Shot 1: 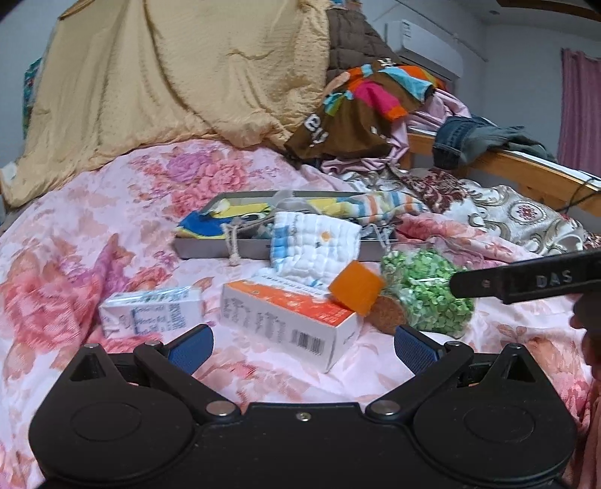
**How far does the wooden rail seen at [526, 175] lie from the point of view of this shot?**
The depth at the wooden rail seen at [526, 175] is 453 mm.

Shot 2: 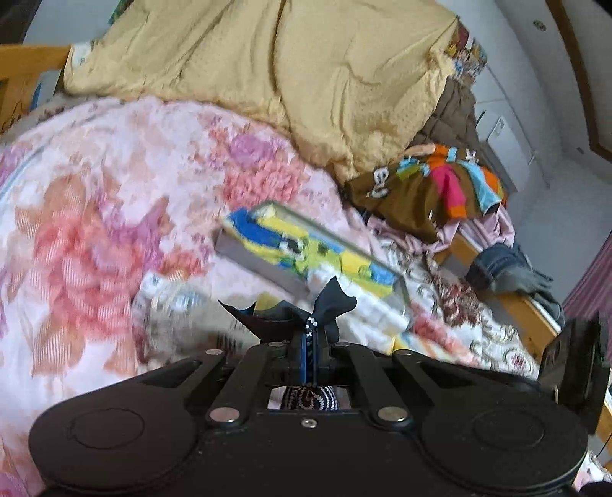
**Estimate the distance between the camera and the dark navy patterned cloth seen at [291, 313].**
The depth of the dark navy patterned cloth seen at [291, 313] is 150 mm.

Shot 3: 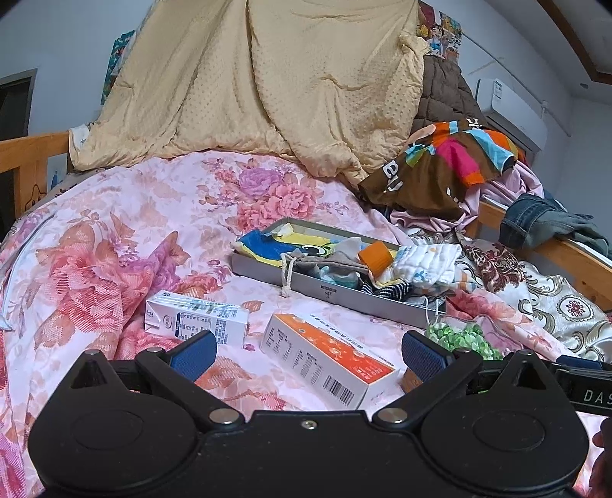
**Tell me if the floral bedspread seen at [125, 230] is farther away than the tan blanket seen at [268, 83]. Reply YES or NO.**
NO

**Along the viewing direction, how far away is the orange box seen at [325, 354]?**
The z-distance from the camera to the orange box seen at [325, 354] is 243 mm.

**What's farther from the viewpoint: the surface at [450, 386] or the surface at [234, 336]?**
When the surface at [450, 386] and the surface at [234, 336] are compared by camera distance, the farther is the surface at [234, 336].

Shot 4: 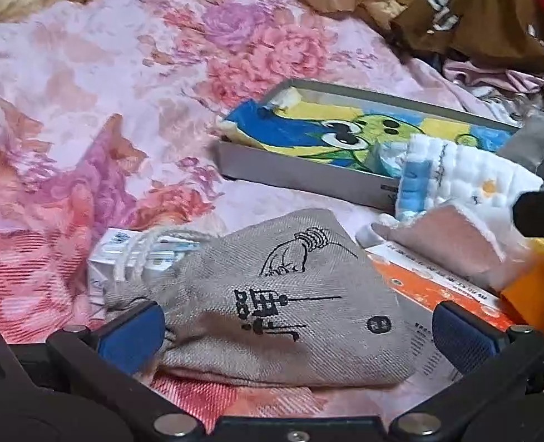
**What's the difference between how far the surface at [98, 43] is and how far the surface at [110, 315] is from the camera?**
Seen from the camera, the surface at [98, 43] lies further off than the surface at [110, 315] by about 356 mm.

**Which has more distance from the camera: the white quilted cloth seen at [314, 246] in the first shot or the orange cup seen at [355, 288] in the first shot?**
Comparing the white quilted cloth seen at [314, 246] in the first shot and the orange cup seen at [355, 288] in the first shot, the more distant object is the white quilted cloth.

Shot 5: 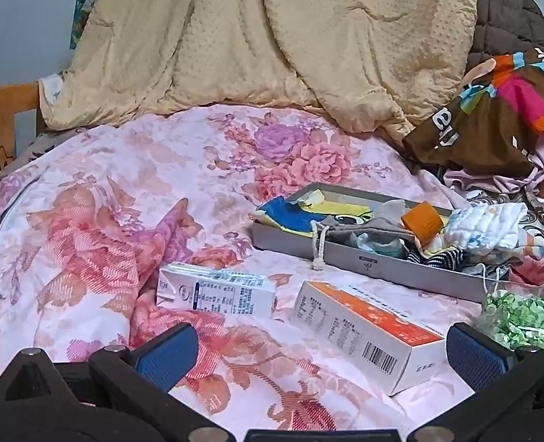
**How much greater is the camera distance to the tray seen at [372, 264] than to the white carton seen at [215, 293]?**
Behind the white carton seen at [215, 293], at a greater camera distance, sits the tray seen at [372, 264], by 117 mm.

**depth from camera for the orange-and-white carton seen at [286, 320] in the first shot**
Judging by eye, the orange-and-white carton seen at [286, 320] in the first shot is 239 mm from the camera.

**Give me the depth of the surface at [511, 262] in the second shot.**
The picture puts the surface at [511, 262] in the second shot at a depth of 598 mm.

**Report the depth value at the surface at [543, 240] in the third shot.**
The surface at [543, 240] in the third shot appears at a camera distance of 464 mm.

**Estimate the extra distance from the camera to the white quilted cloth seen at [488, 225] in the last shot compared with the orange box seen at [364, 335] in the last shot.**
The white quilted cloth seen at [488, 225] in the last shot sits deeper in the scene than the orange box seen at [364, 335] in the last shot, by 152 mm.

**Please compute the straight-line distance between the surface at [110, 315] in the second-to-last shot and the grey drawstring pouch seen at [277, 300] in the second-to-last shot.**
The direct distance between the surface at [110, 315] in the second-to-last shot and the grey drawstring pouch seen at [277, 300] in the second-to-last shot works out to 72 mm.

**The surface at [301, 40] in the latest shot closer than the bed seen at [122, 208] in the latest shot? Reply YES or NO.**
NO

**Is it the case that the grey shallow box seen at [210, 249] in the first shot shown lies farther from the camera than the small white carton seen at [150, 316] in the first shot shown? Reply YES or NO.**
YES

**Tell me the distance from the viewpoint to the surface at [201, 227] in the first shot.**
The camera's distance to the surface at [201, 227] in the first shot comes out to 503 mm.

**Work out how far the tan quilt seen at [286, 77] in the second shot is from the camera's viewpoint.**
Judging by eye, the tan quilt seen at [286, 77] in the second shot is 802 mm from the camera.

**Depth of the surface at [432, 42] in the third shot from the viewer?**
The estimated depth of the surface at [432, 42] in the third shot from the camera is 1214 mm.

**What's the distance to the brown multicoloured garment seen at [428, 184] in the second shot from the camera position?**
The brown multicoloured garment seen at [428, 184] in the second shot is at a depth of 748 mm.

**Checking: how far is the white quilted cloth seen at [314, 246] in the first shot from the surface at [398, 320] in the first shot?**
The actual distance between the white quilted cloth seen at [314, 246] in the first shot and the surface at [398, 320] in the first shot is close to 150 mm.

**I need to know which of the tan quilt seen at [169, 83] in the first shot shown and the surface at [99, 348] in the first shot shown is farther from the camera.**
Of the tan quilt seen at [169, 83] in the first shot shown and the surface at [99, 348] in the first shot shown, the one sitting further away is the tan quilt seen at [169, 83] in the first shot shown.

